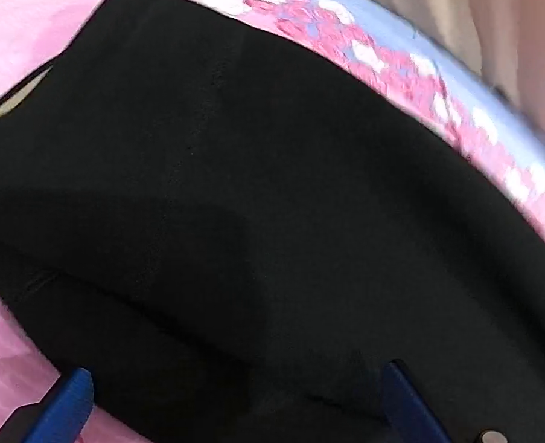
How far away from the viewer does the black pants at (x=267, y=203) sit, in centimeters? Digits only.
15.2

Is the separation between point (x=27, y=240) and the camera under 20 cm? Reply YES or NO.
YES.

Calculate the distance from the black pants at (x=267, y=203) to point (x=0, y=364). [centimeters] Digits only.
12.0

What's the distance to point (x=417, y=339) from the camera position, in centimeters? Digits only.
15.5

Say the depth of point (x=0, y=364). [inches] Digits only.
3.7

